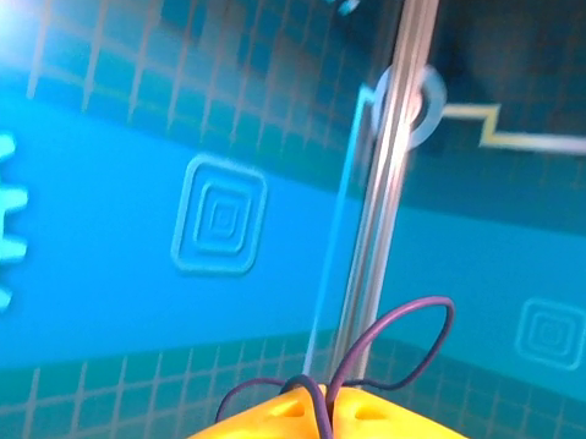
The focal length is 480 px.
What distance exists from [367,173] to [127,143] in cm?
37.8

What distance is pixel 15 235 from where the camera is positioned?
0.343 meters

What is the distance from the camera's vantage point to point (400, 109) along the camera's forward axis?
674mm

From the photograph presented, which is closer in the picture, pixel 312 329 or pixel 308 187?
pixel 308 187

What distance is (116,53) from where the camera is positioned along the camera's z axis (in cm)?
38.1

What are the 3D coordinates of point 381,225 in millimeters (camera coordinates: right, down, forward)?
(127, 9, 677)

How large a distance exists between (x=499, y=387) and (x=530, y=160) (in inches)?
11.41

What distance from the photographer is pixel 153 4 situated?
398 millimetres

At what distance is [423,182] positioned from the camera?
67.0 centimetres

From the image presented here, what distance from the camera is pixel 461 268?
2.047 ft

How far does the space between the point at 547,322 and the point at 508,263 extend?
8.5 cm

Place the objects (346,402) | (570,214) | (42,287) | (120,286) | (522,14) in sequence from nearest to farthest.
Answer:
1. (346,402)
2. (42,287)
3. (120,286)
4. (570,214)
5. (522,14)

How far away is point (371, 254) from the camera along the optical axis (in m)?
0.681

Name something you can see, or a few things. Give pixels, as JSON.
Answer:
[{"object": "thin purple cable", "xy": [404, 320]}]

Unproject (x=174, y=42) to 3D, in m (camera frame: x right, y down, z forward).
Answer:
(-0.100, -0.151, 0.418)

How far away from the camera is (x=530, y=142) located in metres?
0.587

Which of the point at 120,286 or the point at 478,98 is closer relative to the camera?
the point at 120,286

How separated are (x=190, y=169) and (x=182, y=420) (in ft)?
0.838
